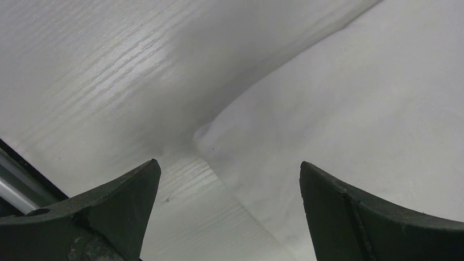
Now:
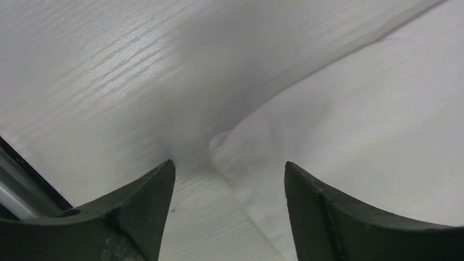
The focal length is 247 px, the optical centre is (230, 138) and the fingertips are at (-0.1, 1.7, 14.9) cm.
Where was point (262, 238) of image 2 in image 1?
[254, 222]
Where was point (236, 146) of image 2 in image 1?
[218, 134]
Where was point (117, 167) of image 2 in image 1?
[110, 163]
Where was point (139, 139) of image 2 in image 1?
[129, 135]
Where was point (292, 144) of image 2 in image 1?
[273, 130]
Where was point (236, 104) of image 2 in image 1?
[216, 96]
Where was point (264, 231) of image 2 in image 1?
[254, 214]
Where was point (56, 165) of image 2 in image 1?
[55, 164]
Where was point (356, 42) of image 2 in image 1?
[323, 30]
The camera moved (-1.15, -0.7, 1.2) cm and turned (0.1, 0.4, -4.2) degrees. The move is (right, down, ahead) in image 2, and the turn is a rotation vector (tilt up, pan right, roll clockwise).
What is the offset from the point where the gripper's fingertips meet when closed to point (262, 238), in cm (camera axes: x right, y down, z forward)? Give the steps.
Same point in image 1: (254, 222)
Lens distortion: small
With the camera's turn undone = (254, 222) rotated by (-0.1, -0.4, 4.2) degrees = (246, 224)
Disparity in x = 246 - 262 = -16 px
Pixels from centre = 246 - 230 = 16 px
Depth = (focal length · move right - pixels from centre · move ahead) / disparity = (247 · (-1.15) - 16 · 1.2) / (-16) = (-284.05 - 19.2) / (-16) = -303.25 / (-16) = 19.0 cm
Right of the camera = (x - centre x) · depth / focal length = (262 - 230) · 19.0 / 247 = 2.5 cm
Down from the camera = (y - centre y) · depth / focal length = (238 - 138) · 19.0 / 247 = 7.7 cm
From the fingertips = (right, down, depth) - fingertips = (2.5, 7.7, 19.0) - (-0.1, 1.7, 14.9) = (2.6, 6.0, 4.1) cm
Would the fingertips close on that exact spot? no
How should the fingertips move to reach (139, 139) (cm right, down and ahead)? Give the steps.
Same point in image 1: (129, 135)
Lens distortion: small
With the camera's turn undone = (129, 135) rotated by (-0.1, -0.4, 4.2) degrees = (127, 128)
Disparity in x = 127 - 139 = -12 px
Pixels from centre = 127 - 230 = -103 px
Depth = (focal length · move right - pixels from centre · move ahead) / disparity = (247 · (-1.15) - (-103) · 1.2) / (-12) = (-284.05 - (-123.6)) / (-12) = -160.45 / (-12) = 13.4 cm
Right of the camera = (x - centre x) · depth / focal length = (139 - 230) · 13.4 / 247 = -4.9 cm
Down from the camera = (y - centre y) · depth / focal length = (139 - 138) · 13.4 / 247 = 0.1 cm
From the fingertips = (right, down, depth) - fingertips = (-4.9, 0.1, 13.4) - (-0.1, 1.7, 14.9) = (-4.8, -1.6, -1.5) cm
Would the fingertips close on that exact spot? no
